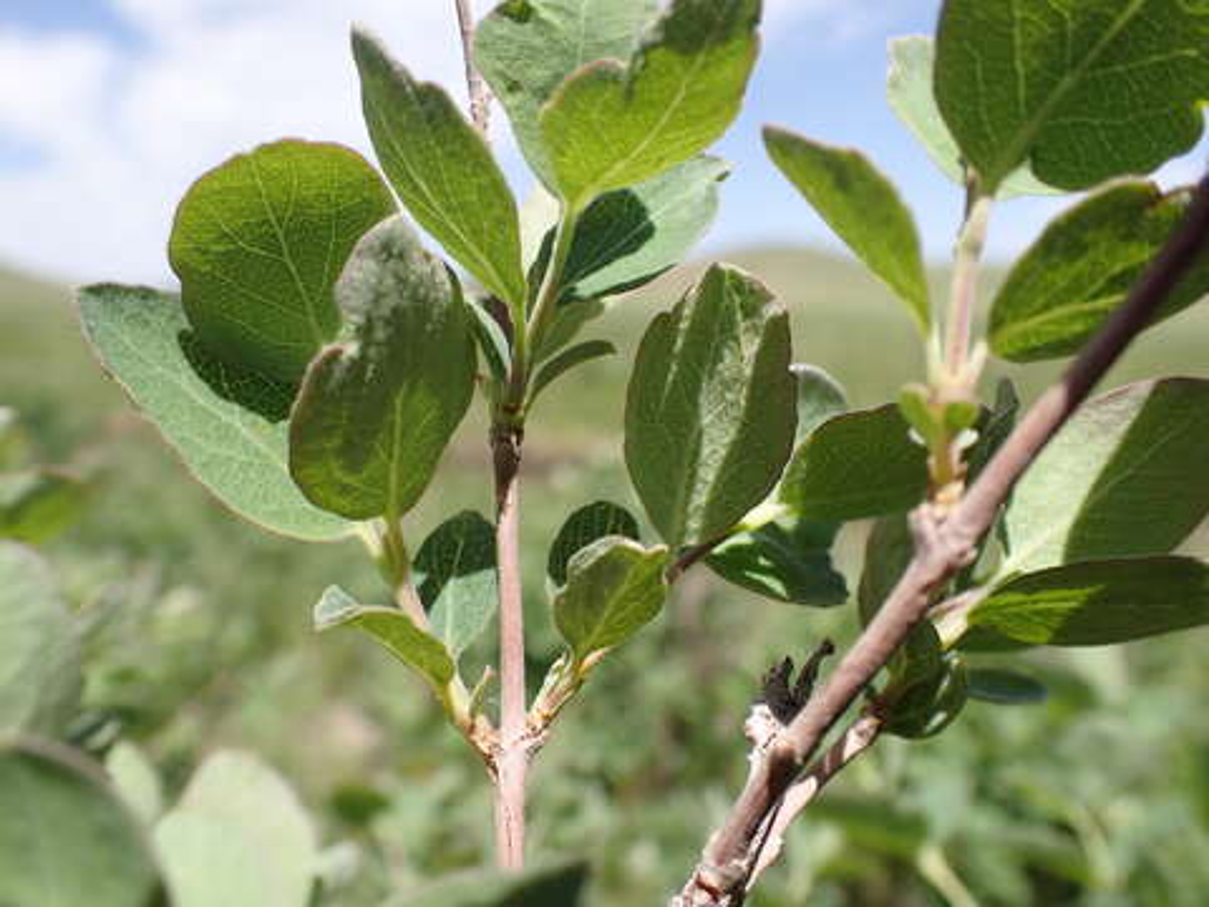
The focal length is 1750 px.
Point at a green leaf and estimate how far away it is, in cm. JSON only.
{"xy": [384, 381], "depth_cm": 14.1}
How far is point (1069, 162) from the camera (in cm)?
14.5
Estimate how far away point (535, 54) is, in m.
0.15
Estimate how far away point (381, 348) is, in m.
0.14
